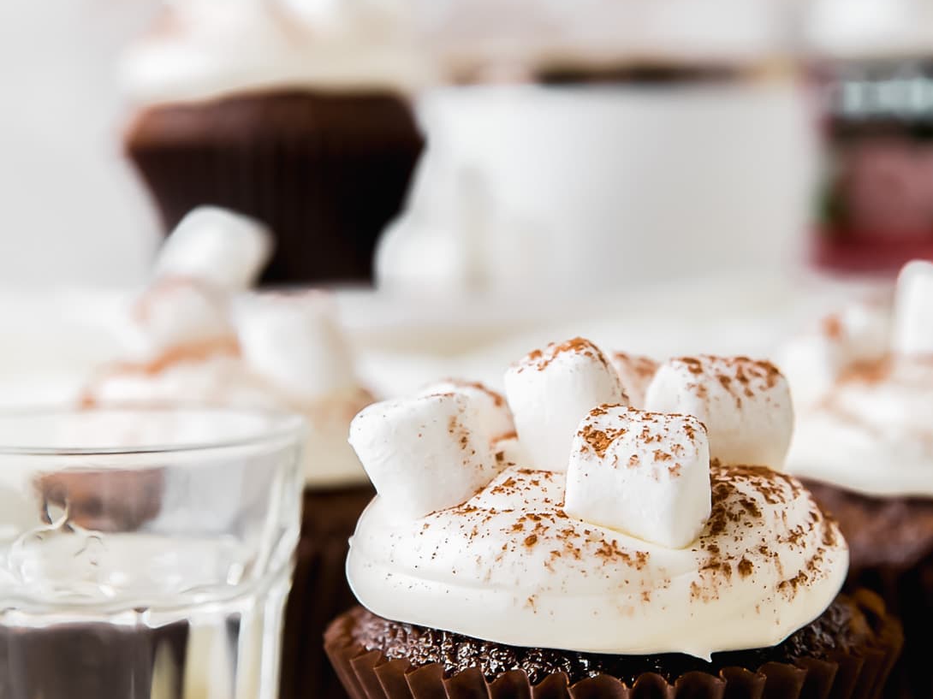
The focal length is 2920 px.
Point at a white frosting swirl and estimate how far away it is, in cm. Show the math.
Location: (605, 567)
Edge pixels: (347, 567), (846, 571)
Apparent size = √((846 − 347)² + (571 − 567)²) = 499 px
Actual size ≈ 5.9 cm
Distance = focal length × actual size / apparent size = 2920 × 5.9 / 499 = 34.5 cm
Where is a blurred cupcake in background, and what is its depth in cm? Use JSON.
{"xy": [258, 375], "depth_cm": 43.5}
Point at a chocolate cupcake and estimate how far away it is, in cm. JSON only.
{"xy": [609, 631], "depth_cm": 33.8}
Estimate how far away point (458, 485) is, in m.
0.351
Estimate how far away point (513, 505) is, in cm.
34.6
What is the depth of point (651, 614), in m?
0.338
